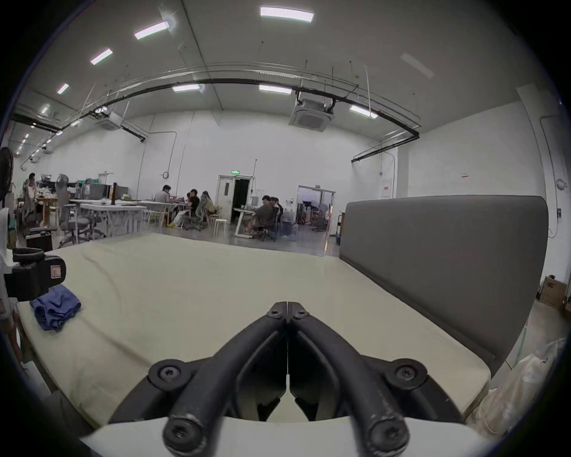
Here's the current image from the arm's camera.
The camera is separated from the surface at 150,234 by 4.2 feet.
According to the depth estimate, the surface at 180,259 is 2.8 feet from the camera.
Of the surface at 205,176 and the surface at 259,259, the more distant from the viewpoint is the surface at 205,176.
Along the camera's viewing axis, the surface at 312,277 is 3.0 feet out.
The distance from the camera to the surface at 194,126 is 20.6 feet.
